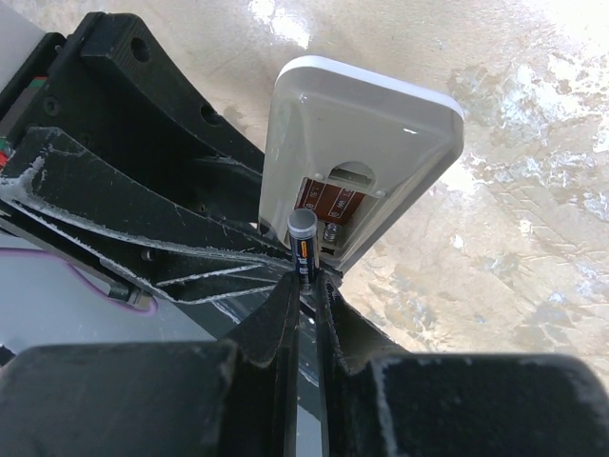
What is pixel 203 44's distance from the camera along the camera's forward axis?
0.255 metres

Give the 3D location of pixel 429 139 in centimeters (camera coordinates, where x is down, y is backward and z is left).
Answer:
(-2.1, -8.4, -2.7)

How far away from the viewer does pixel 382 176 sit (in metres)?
0.096

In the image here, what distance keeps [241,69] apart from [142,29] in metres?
0.140

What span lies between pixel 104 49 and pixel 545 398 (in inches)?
5.33

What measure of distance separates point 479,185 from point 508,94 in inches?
2.18

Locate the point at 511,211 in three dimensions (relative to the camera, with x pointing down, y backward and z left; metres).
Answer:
(-0.014, -0.236, -0.127)

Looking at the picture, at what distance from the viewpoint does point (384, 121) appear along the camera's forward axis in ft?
0.272

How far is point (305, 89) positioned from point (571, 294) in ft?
0.829

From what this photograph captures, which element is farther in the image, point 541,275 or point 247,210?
point 541,275

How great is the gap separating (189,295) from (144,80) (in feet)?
0.309

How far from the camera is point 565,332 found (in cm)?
26.4

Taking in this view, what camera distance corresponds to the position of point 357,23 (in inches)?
8.50

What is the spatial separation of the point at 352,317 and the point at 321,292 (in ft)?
0.072

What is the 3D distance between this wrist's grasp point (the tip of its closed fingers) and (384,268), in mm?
154

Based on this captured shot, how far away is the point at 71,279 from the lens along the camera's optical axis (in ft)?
1.473

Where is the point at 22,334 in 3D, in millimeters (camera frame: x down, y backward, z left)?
(157, -578, 453)

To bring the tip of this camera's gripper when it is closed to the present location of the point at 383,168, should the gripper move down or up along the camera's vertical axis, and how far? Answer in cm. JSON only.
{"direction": "up", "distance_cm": 3.4}

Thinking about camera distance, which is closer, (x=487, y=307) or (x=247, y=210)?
(x=247, y=210)

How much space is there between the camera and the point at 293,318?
9.5 centimetres

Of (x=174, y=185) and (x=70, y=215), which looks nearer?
(x=70, y=215)

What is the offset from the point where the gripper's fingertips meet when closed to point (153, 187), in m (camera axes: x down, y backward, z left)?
(-0.037, -0.004, 0.064)

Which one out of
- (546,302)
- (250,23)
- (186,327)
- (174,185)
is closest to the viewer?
(174,185)

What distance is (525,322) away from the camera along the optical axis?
0.271 meters

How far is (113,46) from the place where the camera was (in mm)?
113

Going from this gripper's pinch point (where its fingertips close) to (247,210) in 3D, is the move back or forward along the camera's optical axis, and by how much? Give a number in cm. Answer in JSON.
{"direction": "forward", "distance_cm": 2.4}

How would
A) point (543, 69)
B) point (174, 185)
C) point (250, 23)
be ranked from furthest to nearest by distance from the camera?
point (250, 23) → point (543, 69) → point (174, 185)
